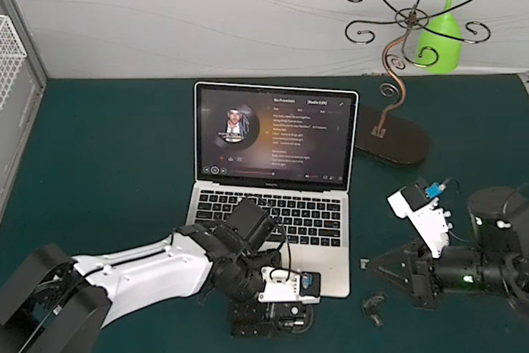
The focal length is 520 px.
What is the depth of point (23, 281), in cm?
48.0
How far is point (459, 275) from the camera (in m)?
0.62
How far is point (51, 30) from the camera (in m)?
1.16
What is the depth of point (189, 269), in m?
0.62
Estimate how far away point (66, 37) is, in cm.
116.1
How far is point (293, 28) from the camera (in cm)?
114.8
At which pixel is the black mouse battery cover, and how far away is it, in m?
(371, 303), 0.895 m
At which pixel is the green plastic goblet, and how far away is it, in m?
(442, 36), 0.858 m
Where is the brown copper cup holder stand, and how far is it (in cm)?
(406, 28), 88.4 cm
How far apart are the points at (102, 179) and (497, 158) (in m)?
0.82
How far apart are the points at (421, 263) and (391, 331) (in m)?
0.32
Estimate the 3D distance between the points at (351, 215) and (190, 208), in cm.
30.7
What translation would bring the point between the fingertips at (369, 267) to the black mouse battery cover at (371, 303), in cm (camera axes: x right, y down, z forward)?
3.7, 11.1, 18.1
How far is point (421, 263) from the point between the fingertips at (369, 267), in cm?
11.0
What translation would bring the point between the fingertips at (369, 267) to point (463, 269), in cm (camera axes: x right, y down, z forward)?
9.4, -2.4, -9.6
